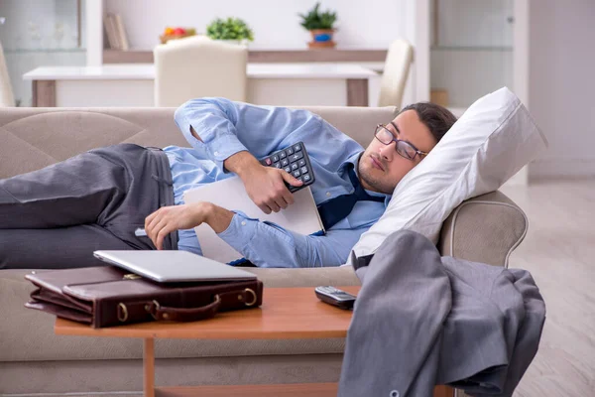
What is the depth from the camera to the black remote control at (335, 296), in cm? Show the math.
Opposite edges: (314, 288), (354, 304)
True span across the line of sight ≈ 9.4 cm
Span in pixels = √((354 - 314)² + (304 - 288)²) = 43 px
Focal length ≈ 1380 px
Distance from the camera = focal length × true span / span in pixels = 1380 × 9.4 / 43 = 301.7 cm
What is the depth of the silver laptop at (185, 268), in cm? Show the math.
Opposite edges: (93, 253), (256, 278)
True span across the line of sight ≈ 35.8 cm
Span in pixels = √((256 - 93)² + (278 - 253)²) = 165 px
Distance from the camera = focal length × true span / span in pixels = 1380 × 35.8 / 165 = 299.4 cm
